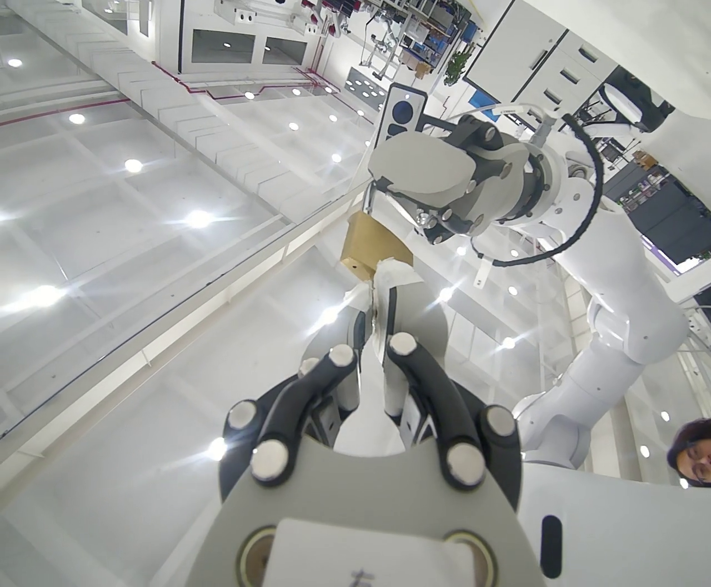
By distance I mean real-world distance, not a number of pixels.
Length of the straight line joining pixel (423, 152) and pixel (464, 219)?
roughly 5.8 cm
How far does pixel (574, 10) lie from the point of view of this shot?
roughly 27.4 cm
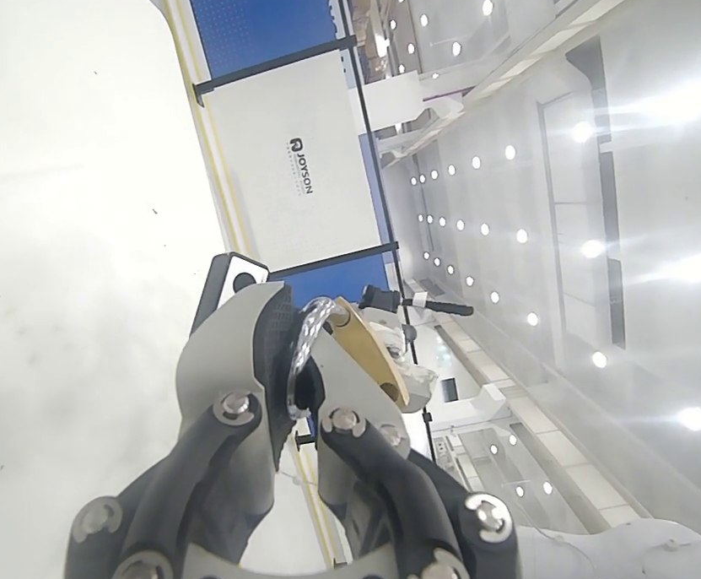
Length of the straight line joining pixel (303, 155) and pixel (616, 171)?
roughly 348.7 cm
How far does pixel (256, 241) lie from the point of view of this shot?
roughly 315.7 cm
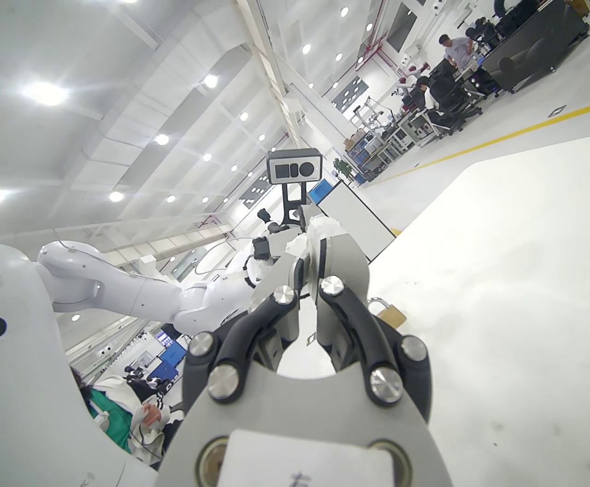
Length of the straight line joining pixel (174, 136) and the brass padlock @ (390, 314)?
roughly 422.1 cm
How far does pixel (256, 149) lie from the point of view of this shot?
roughly 555.5 cm
